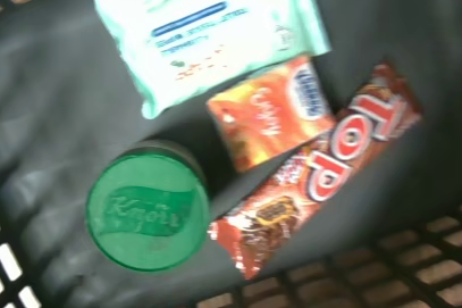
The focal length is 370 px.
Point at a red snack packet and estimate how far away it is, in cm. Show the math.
Pixel: (258, 226)
Endpoints: (230, 253), (406, 85)
Apparent span = √((406 − 230)² + (253 − 85)²) = 243 px
True span ≈ 17.5 cm
Depth = focal length × true span / apparent span = 370 × 17.5 / 243 = 26.6 cm
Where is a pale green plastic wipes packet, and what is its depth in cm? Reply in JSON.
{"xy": [194, 40], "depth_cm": 23.0}
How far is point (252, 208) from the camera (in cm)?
27.1
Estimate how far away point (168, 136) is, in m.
0.268
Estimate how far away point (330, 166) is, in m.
0.262
